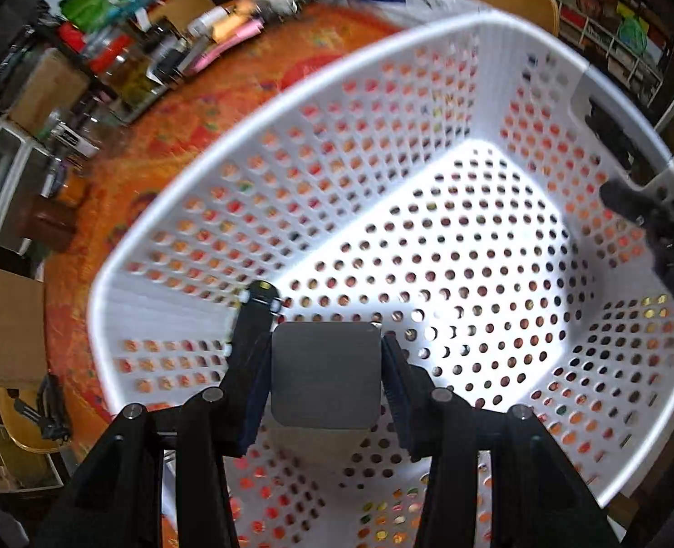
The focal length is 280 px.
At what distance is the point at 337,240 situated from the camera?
0.660 feet

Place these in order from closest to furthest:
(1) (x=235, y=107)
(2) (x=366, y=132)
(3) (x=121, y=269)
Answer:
(3) (x=121, y=269)
(2) (x=366, y=132)
(1) (x=235, y=107)

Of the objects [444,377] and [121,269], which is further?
[444,377]

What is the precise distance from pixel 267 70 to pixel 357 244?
30.1 centimetres

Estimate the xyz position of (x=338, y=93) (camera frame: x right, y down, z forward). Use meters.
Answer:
(0.001, -0.085, 0.113)

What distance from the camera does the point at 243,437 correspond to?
0.220ft

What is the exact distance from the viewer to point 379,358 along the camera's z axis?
0.108 meters

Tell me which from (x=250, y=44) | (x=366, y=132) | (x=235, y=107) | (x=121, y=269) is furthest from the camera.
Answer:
(x=250, y=44)

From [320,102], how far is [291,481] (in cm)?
22.6

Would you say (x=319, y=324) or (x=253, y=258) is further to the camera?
(x=253, y=258)

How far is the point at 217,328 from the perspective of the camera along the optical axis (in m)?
0.183

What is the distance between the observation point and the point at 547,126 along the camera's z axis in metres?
0.132

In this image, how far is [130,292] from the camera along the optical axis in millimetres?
120

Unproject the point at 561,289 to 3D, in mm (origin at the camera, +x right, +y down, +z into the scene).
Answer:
(167, 12, 159)

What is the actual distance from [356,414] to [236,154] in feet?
0.399

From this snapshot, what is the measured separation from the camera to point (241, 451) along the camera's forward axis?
65 millimetres

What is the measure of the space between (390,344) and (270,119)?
110 mm

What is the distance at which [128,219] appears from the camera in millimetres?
295

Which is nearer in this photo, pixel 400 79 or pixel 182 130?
pixel 400 79

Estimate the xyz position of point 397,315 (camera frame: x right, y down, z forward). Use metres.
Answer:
(0.041, 0.027, 0.183)

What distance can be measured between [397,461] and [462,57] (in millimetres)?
269

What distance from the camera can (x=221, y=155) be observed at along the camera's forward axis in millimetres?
108

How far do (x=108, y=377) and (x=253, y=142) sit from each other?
0.131 m
